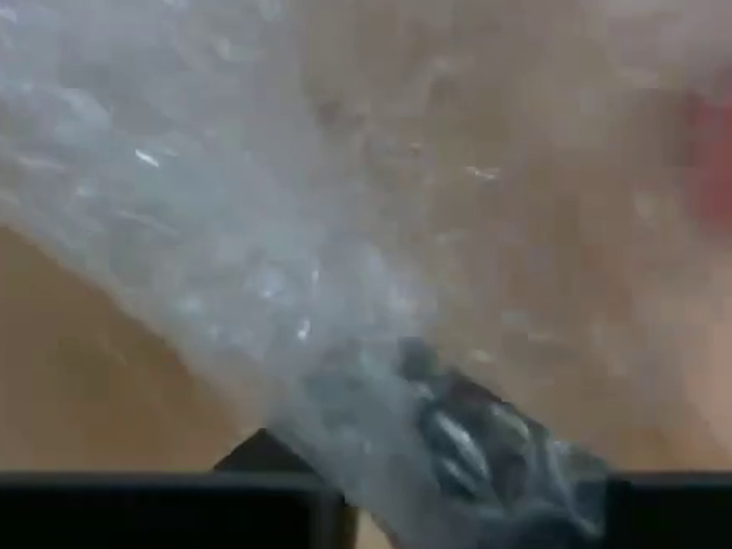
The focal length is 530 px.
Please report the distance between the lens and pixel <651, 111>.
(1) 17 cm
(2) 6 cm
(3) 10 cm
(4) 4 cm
(1)
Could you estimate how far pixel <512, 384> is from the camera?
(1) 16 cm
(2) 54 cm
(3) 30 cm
(1)
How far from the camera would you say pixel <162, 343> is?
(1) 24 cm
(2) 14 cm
(2)
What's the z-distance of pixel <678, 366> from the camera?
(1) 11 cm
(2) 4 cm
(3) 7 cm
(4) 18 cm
(4)
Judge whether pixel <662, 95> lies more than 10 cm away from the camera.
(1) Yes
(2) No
(1)
